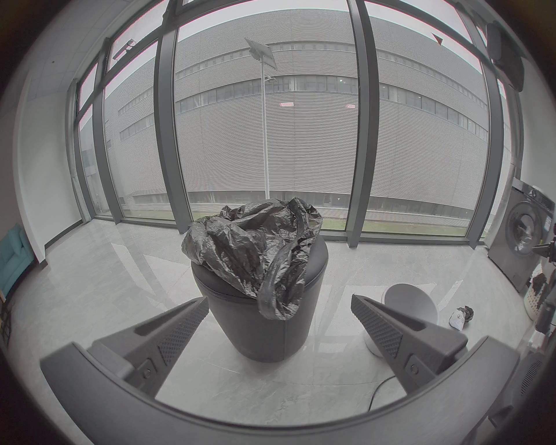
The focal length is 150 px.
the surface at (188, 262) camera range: 84.1 centimeters
